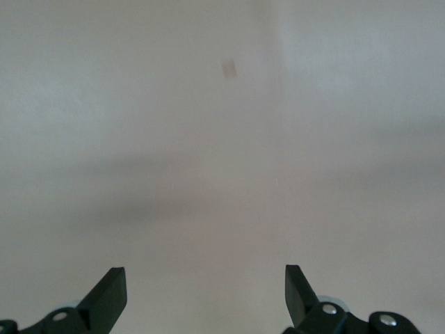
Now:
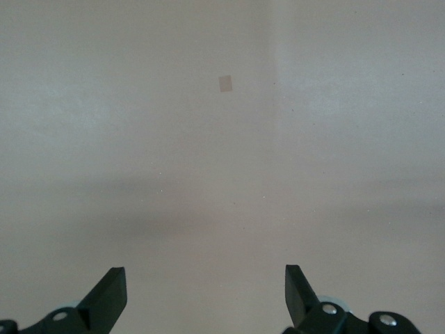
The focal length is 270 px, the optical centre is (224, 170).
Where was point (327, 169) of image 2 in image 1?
[338, 149]
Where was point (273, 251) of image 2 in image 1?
[288, 235]
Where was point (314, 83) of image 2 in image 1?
[322, 60]
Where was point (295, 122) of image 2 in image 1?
[303, 103]
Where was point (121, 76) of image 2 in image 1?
[118, 69]
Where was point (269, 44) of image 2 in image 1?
[272, 22]
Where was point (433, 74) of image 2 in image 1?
out of view
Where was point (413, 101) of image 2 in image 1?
[426, 72]
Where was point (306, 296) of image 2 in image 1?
on the gripper
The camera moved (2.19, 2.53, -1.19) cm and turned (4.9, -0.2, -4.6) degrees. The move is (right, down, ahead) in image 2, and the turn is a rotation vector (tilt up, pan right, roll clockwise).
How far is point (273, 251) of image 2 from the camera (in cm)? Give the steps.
Same point in image 1: (288, 235)
Lens distortion: small
Without the rotation = (288, 235) rotated by (-4.9, 0.2, 4.6) degrees = (284, 265)
Disparity in y = 265 − 251 = 14 px
Pixels from centre = 265 − 170 = 95 px
Depth = (focal length × move down − pixels from centre × move ahead) / disparity = (270 × 2.53 − 95 × (-1.19)) / 14 = (683.1 − (-113.05)) / 14 = 796.15 / 14 = 56.9 cm
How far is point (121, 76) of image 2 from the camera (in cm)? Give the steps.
Same point in image 1: (118, 69)
Lens distortion: small
Without the rotation = (118, 69) rotated by (-4.9, 0.2, 4.6) degrees = (129, 87)
Disparity in y = 87 − 76 = 11 px
Pixels from centre = 87 − 170 = -83 px
Depth = (focal length × move down − pixels from centre × move ahead) / disparity = (270 × 2.53 − (-83) × (-1.19)) / 11 = (683.1 − 98.77) / 11 = 584.33 / 11 = 53.1 cm
